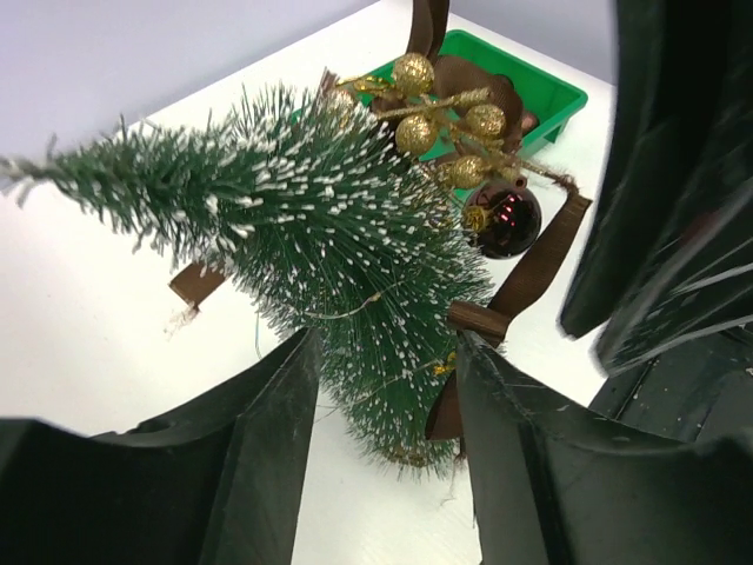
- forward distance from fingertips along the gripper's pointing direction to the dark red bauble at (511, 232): 7.0 cm.
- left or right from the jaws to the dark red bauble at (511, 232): Right.
